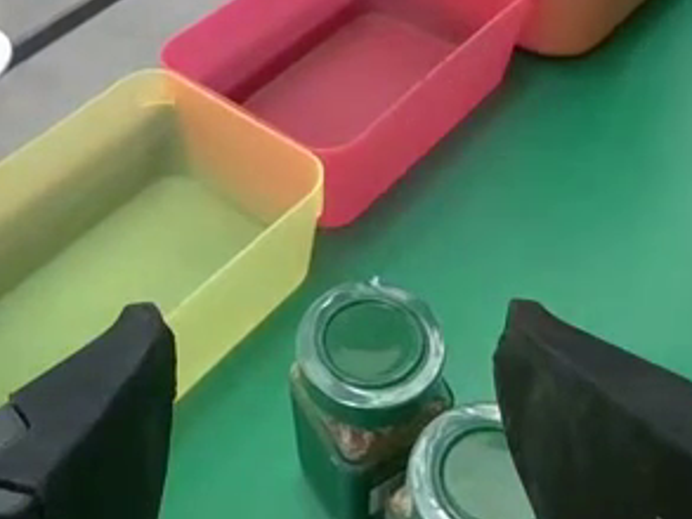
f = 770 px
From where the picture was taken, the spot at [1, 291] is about 0.369 m away.
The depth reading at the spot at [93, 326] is 0.363 m.
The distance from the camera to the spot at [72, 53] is 1.873 m.
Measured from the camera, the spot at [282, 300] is 0.373 m away.
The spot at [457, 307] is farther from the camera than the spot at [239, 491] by 0.056 m.
